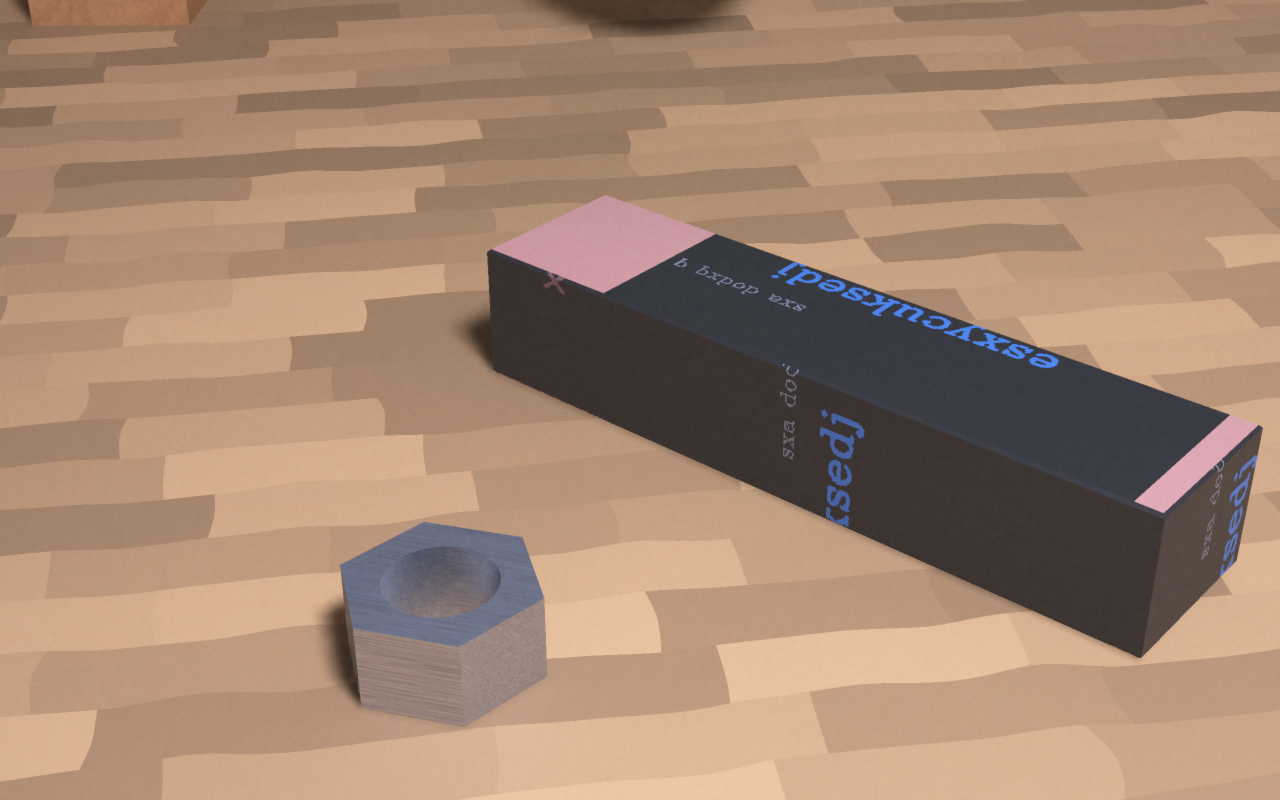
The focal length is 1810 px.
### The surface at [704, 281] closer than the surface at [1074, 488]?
nope

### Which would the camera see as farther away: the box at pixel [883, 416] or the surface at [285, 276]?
Farther: the surface at [285, 276]

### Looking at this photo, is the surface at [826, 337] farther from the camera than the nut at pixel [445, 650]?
yep

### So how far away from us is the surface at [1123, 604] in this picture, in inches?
Its depth is about 14.8 inches.

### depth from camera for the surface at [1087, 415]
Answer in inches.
15.5 inches, roughly.

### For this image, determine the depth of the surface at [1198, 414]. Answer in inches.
Estimated at 15.5 inches.

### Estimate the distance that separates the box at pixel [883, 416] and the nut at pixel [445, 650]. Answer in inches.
Roughly 4.4 inches in a straight line.

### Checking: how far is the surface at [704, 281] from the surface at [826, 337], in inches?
It comes to 1.6 inches.

